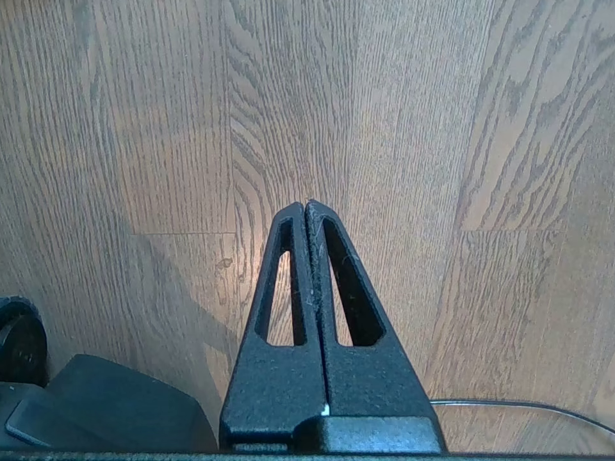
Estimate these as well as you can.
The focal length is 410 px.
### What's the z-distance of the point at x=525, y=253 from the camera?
Approx. 50.2 centimetres

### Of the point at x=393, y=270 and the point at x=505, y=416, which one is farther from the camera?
The point at x=505, y=416

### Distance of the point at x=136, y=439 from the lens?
Approx. 40.2 centimetres

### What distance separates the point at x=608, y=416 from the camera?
Approx. 62.8 centimetres

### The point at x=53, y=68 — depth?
Approx. 38.4 centimetres

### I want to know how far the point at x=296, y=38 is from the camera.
Approx. 39.1 centimetres

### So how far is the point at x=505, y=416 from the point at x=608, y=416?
Approx. 15.1 centimetres

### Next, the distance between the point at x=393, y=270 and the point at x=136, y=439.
Approx. 33.2 centimetres

